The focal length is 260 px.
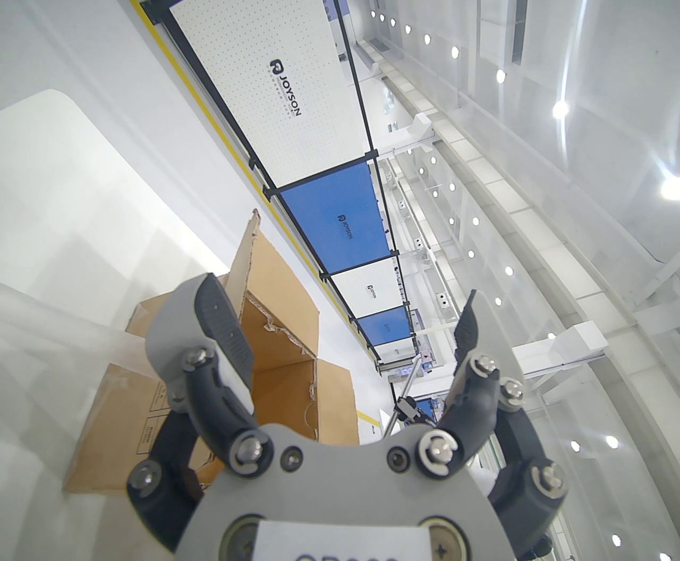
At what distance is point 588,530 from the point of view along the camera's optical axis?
6.007 m

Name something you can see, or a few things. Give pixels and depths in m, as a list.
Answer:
- box (288, 298): 0.493 m

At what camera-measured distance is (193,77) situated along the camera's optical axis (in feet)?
5.729

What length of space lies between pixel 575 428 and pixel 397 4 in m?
16.635

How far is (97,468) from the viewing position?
8.73 inches

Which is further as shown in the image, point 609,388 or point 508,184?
point 508,184

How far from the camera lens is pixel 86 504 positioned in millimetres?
235

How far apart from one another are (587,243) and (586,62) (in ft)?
13.987

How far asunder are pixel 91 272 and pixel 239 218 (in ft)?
5.713

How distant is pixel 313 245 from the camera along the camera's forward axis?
124.91 inches

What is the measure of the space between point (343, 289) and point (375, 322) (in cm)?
124.0

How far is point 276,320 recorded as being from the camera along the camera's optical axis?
17.26 inches

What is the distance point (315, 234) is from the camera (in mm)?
3033

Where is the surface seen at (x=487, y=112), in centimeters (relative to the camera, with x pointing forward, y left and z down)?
(806.7, -462.4, -555.9)

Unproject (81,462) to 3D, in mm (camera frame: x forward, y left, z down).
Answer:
(230, 269, 184)

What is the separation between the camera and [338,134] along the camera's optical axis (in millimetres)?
2191

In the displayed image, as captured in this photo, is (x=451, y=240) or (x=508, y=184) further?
(x=451, y=240)

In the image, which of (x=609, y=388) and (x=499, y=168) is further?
(x=499, y=168)
